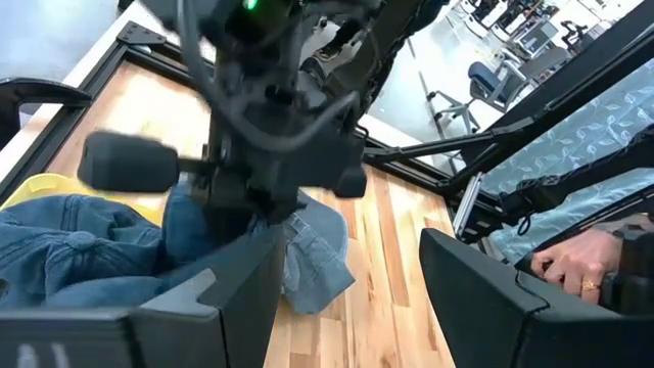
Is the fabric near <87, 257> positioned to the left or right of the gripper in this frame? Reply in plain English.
In this image, the fabric near <87, 257> sits on the gripper's left.

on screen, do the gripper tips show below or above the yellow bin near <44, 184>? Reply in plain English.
The gripper tips appear below the yellow bin near <44, 184> in the photo.

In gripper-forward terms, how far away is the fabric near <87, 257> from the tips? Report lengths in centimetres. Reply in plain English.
Along the tool axis, the fabric near <87, 257> sits beyond the tool tip by 11.1 centimetres.

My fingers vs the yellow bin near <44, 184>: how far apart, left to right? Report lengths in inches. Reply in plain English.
The side-to-side move that centers the gripper on the yellow bin near <44, 184> is 11.1 inches left.

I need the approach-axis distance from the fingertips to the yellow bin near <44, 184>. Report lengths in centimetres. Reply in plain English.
Ignoring sideways offset, the yellow bin near <44, 184> is ahead of the fingertips along the tool axis by 19.7 centimetres.

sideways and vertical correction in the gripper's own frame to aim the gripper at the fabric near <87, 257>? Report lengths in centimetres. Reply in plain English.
The sideways and vertical offset from the gripper's axis to the fabric near <87, 257> is 18.8 centimetres left and 7.5 centimetres down.

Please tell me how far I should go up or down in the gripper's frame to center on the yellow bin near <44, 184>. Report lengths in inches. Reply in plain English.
In the gripper's frame, the vertical correction needed to align with the yellow bin near <44, 184> is 1.9 inches down.

